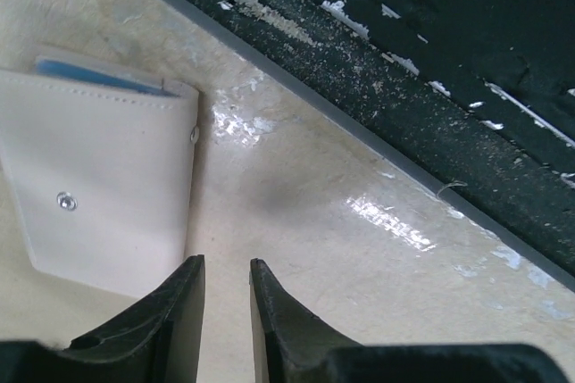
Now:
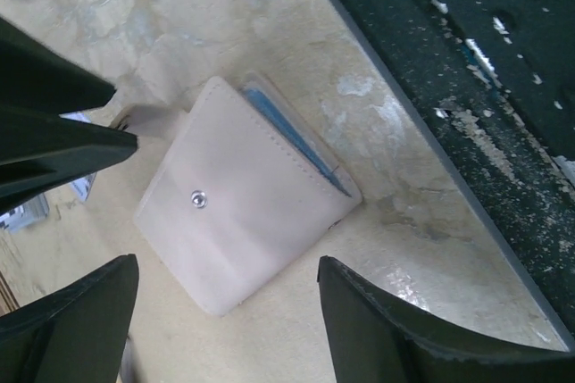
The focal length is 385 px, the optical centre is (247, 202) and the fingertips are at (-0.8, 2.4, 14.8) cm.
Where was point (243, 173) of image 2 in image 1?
[76, 144]
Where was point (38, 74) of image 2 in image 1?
out of view
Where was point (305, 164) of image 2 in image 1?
[123, 94]
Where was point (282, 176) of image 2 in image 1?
[111, 118]
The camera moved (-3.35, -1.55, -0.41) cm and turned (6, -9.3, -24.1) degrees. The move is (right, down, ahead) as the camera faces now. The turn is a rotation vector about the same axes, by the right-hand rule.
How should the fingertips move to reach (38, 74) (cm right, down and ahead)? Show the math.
Match in image 1: out of view, so can't triangulate
Depth by eye ≈ 15.1 cm
Right of the camera = (x - centre x) · depth / focal length = (38 - 247) · 15.1 / 385 = -8.2 cm
Down from the camera = (y - centre y) · depth / focal length = (74 - 202) · 15.1 / 385 = -5.0 cm
From the fingertips = (right, down, depth) - fingertips = (-8.2, -5.0, 15.1) - (-0.8, 2.4, 14.8) = (-7.4, -7.4, 0.3) cm
Would the fingertips close on that exact spot? no
